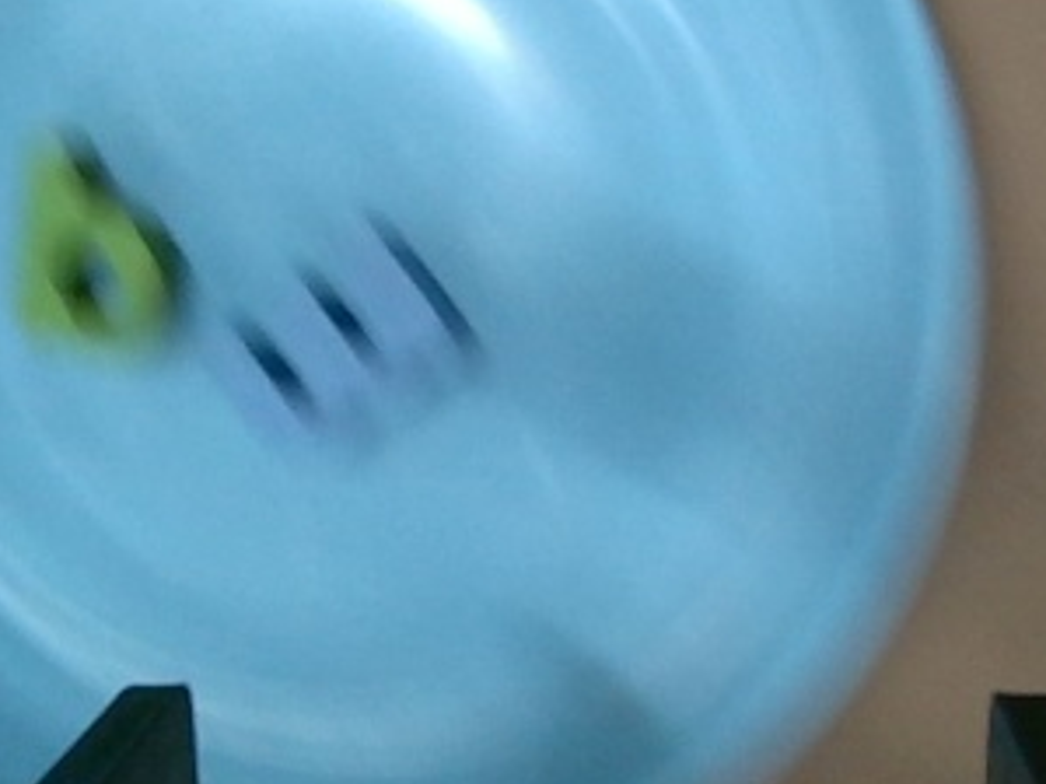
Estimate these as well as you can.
### Someone directly in front of the camera, looking back at it, wants to face the blue plate at pixel column 295, row 155. Should they turn right or left?
Options: left | right
right

### To move the blue plate at pixel column 295, row 155 farther from the middle of the picture, which way would it have to go, right or left?
Options: right | left
left

